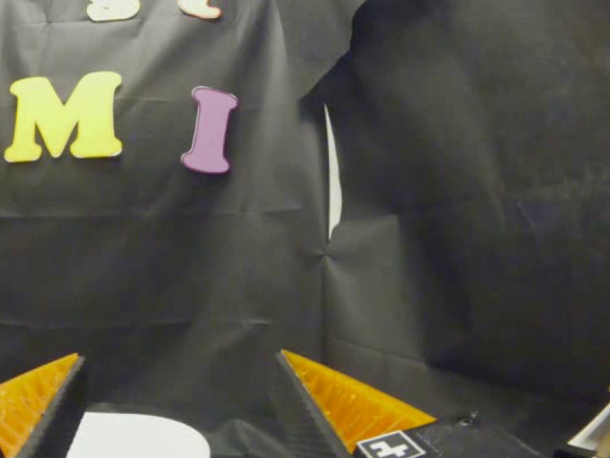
[INFO] shallower of pixel [417, 60] and pixel [156, 124]: pixel [417, 60]
[INFO] dist pixel [156, 124] to pixel [334, 148]: 0.570m
[INFO] pixel [314, 18] or pixel [201, 0] farther away: pixel [201, 0]
[INFO] estimated depth of pixel [19, 32]: 0.822m
